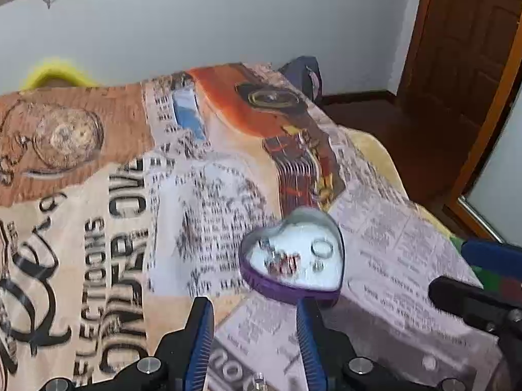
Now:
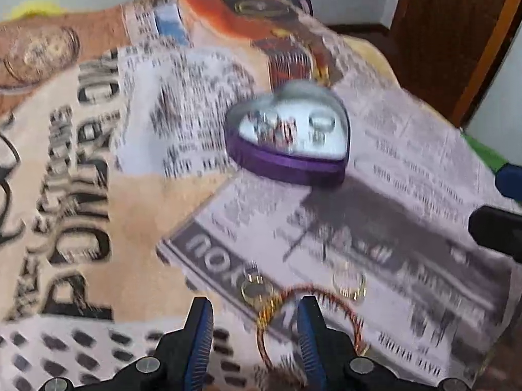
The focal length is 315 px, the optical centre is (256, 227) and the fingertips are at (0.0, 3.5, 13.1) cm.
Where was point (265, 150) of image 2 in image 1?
[273, 281]
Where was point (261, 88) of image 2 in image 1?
[270, 208]
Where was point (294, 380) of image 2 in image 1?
out of view
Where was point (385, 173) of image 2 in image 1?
[374, 293]
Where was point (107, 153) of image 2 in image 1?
[140, 275]
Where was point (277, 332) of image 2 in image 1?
out of view
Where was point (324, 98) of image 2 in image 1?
[325, 222]
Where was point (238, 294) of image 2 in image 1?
out of view
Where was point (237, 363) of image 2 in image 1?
out of view
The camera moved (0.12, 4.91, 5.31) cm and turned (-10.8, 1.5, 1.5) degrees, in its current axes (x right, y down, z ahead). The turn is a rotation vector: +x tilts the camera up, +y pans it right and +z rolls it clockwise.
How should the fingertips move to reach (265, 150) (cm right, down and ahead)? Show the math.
Match in image 1: (273, 281)
Lens distortion: small
Corrected for the turn = (273, 281) rotated by (10.8, -1.5, -1.5) degrees = (265, 221)
Disparity in y = 221 - 150 = 71 px
Pixels from centre = 221 - 227 = -6 px
Depth = (focal length × move down - pixels from centre × move ahead) / disparity = (315 × 4.91 - (-6) × 5.31) / 71 = (1546.65 - (-31.86)) / 71 = 1578.51 / 71 = 22.2 cm
Right of the camera ≈ 0.6 cm
Down from the camera ≈ -5.6 cm
From the fingertips = (right, down, depth) - fingertips = (0.6, -5.6, 22.2) - (0.0, 3.5, 13.1) = (0.6, -9.1, 9.1) cm
Between the fingers? no
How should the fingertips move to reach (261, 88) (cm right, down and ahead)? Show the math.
Match in image 1: (270, 208)
Lens distortion: too large to triangulate
Depth ≈ 28.7 cm
Right of the camera ≈ 0.4 cm
Down from the camera ≈ -13.6 cm
From the fingertips = (right, down, depth) - fingertips = (0.4, -13.6, 28.7) - (0.0, 3.5, 13.1) = (0.4, -17.1, 15.6) cm
Between the fingers? no
